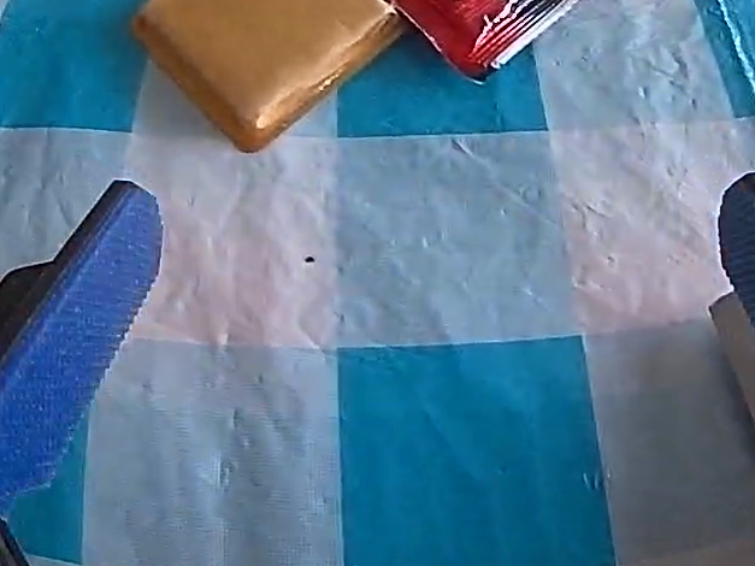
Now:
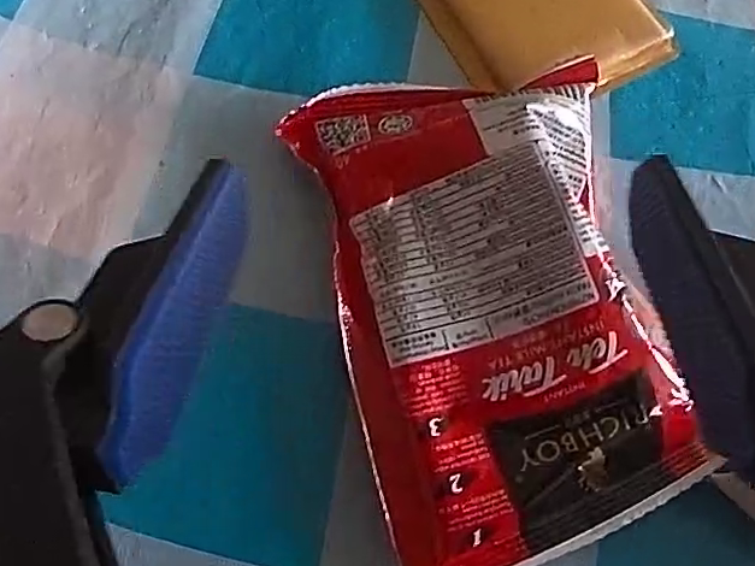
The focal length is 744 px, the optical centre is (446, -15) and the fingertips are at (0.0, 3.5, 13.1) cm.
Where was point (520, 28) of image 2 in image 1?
[235, 44]
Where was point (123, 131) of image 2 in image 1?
out of view
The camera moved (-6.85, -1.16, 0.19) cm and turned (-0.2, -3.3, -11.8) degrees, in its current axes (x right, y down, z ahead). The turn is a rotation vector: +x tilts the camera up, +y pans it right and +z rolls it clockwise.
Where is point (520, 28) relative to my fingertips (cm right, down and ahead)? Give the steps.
Same point in image 1: (235, 44)
Lens distortion: small
With the camera's turn undone = (235, 44) rotated by (0.2, 3.3, 11.8) degrees = (273, 1)
Parallax in x = 273 − 520 = -247 px
Pixels from centre = 273 − 446 = -173 px
Depth = (focal length × move right − pixels from centre × move ahead) ÷ parallax = (744 × (-6.85) − (-173) × 0.19) ÷ (-247) = (-5096.4 − (-32.87)) ÷ (-247) = -5063.53 ÷ (-247) = 20.5 cm
Right of the camera = (x − centre x) × depth ÷ focal length = (520 − 446) × 20.5 ÷ 744 = 2.0 cm
Down from the camera = (y − centre y) × depth ÷ focal length = (28 − (-15)) × 20.5 ÷ 744 = 1.2 cm
Offset = (right, down, depth) − fingertips = (2.0, 1.2, 20.5) − (0.0, 3.5, 13.1) = (2.0, -2.3, 7.4) cm
Would the fingertips close on that exact spot? no
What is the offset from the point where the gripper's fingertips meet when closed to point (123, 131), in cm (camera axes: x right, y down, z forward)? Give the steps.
Same point in image 1: out of view, so can't triangulate
Depth ≈ 17.0 cm
Right of the camera ≈ -8.0 cm
Down from the camera ≈ 3.6 cm
Offset = (right, down, depth) − fingertips = (-8.0, 3.6, 17.0) − (0.0, 3.5, 13.1) = (-8.0, 0.1, 3.9) cm
Would the fingertips close on that exact spot? no
